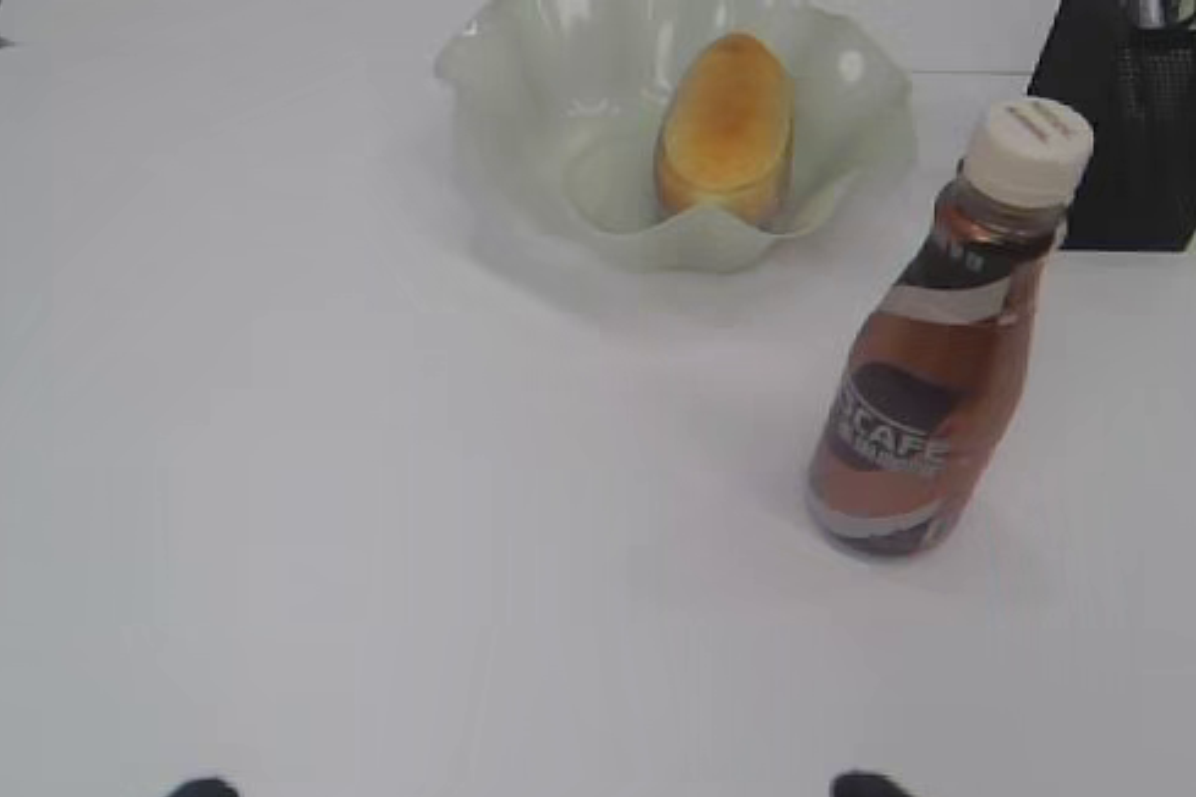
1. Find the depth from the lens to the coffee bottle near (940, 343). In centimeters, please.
Roughly 36.6 centimeters.
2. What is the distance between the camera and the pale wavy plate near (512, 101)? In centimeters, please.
Roughly 55.3 centimeters.
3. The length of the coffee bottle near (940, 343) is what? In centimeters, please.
Roughly 15.9 centimeters.
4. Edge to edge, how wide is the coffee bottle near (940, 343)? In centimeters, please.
Roughly 4.8 centimeters.
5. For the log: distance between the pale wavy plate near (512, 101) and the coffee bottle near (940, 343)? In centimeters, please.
Roughly 26.8 centimeters.
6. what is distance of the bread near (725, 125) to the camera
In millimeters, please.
Roughly 499 millimeters.
